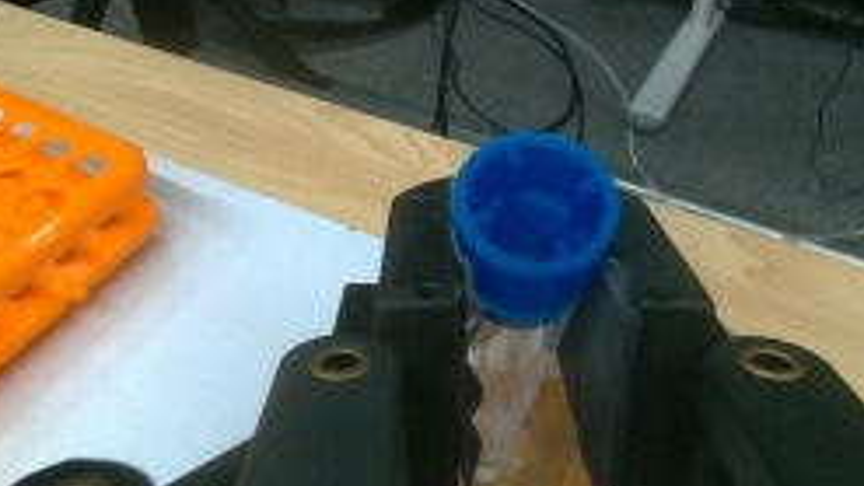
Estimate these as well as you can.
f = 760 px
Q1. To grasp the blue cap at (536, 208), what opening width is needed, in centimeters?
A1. approximately 1.8 centimeters

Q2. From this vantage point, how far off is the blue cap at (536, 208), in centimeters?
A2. approximately 9.3 centimeters

